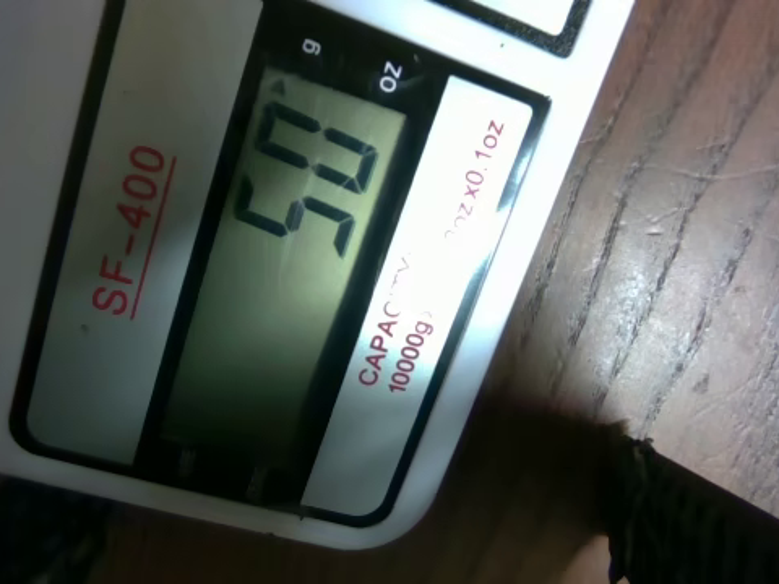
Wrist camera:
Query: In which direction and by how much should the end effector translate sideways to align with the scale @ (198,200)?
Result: Left: 0.021m.
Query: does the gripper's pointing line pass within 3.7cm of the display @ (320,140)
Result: No.
